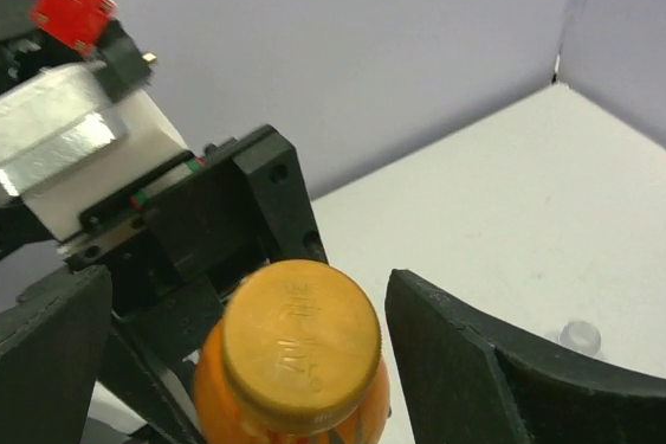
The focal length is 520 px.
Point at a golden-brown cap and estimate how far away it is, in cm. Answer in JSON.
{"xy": [301, 326], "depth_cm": 12.0}
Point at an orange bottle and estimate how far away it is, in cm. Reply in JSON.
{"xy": [291, 393], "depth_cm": 11.0}
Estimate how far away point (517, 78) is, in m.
0.855
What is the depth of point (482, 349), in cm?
8.6
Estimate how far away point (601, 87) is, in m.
0.807
